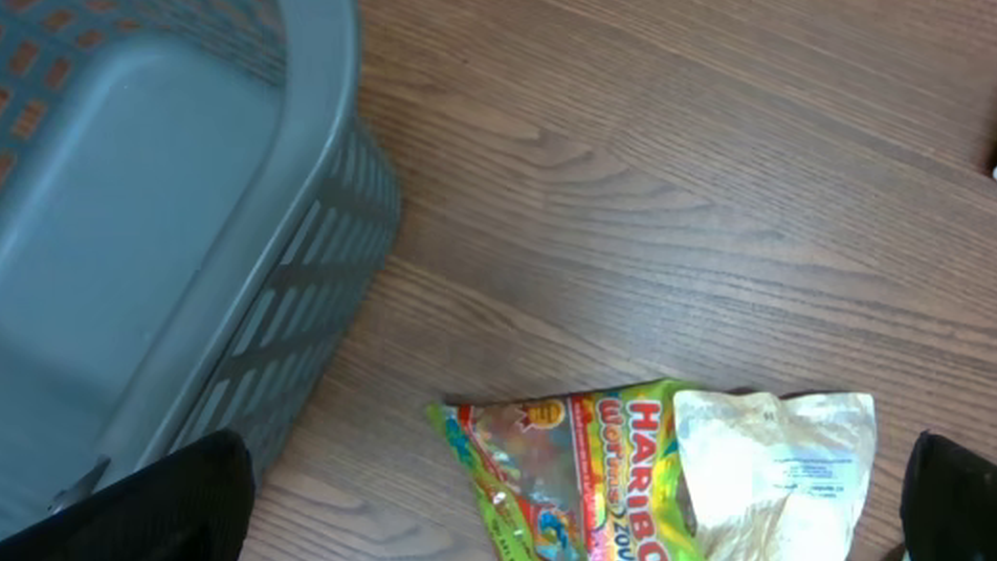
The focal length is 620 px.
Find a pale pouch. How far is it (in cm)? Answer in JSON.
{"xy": [779, 454], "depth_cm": 38.2}
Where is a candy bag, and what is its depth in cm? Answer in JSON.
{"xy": [571, 458], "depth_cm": 39.4}
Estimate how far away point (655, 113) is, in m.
0.444
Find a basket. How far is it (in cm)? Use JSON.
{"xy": [178, 190], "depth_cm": 42.4}
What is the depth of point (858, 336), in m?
0.437
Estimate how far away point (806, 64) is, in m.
0.448
